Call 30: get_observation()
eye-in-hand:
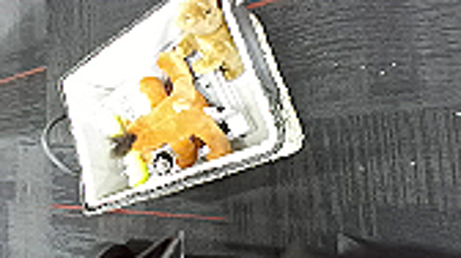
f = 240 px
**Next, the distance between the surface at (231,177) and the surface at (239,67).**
22.6 centimeters.

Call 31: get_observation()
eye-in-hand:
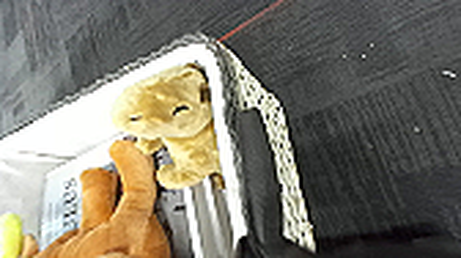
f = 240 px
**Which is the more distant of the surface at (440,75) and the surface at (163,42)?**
The surface at (163,42).

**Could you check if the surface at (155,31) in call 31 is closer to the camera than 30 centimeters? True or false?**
False.

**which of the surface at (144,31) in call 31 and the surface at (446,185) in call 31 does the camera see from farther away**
The surface at (144,31) in call 31.

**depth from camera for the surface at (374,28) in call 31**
42.6 centimeters.

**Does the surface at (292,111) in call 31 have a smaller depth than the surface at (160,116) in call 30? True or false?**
False.

